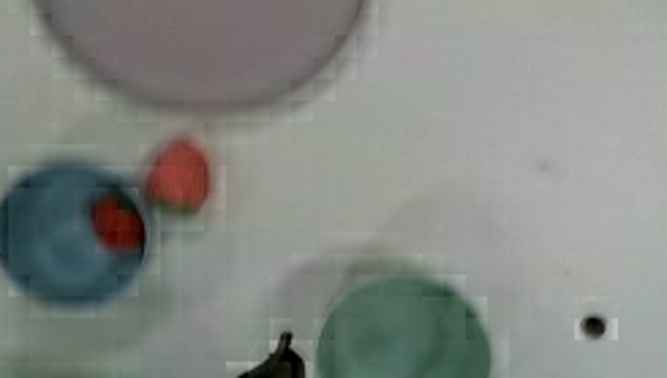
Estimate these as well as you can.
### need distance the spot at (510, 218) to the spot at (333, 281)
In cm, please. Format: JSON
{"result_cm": 13.5}

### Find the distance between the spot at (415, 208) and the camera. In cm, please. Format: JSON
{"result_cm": 60.6}

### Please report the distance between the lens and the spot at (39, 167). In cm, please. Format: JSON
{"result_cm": 60.1}

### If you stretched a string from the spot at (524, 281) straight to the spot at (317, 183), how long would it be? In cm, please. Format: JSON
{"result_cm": 16.5}

